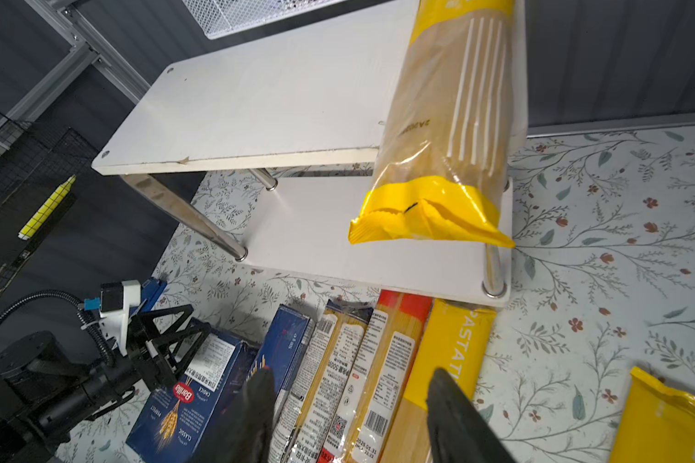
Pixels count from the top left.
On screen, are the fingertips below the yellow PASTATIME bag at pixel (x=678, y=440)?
No.

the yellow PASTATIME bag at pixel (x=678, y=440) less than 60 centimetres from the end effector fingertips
Yes.

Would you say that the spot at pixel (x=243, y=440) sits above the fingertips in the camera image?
No.

